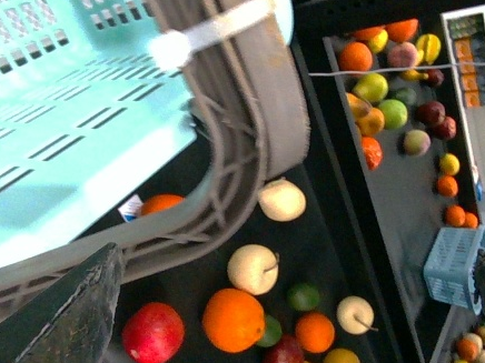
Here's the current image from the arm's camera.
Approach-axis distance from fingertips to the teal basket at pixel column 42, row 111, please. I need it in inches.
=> 7.5 inches
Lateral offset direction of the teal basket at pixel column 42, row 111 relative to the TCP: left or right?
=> Left
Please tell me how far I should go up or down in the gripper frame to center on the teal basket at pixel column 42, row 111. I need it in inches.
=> 1.6 inches down
